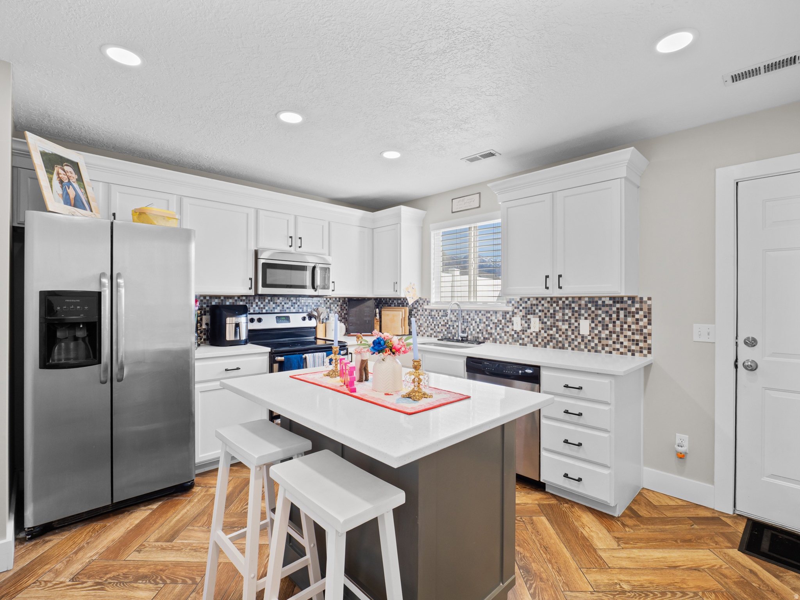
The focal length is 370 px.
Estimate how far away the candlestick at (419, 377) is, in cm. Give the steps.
Opposite edges: (416, 358), (416, 401)
Actual span ≈ 17.1 cm
Span in the image = 401 - 358 = 43 px
Depth = focal length * actual span / span in the image = 370 * 17.1 / 43 = 147.1 cm
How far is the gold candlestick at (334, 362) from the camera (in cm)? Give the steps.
Opposite edges: (338, 347), (329, 377)
Actual span ≈ 16.6 cm
Span in the image = sqrt((338 - 329)^2 + (377 - 347)^2) = 31 px
Depth = focal length * actual span / span in the image = 370 * 16.6 / 31 = 198.1 cm
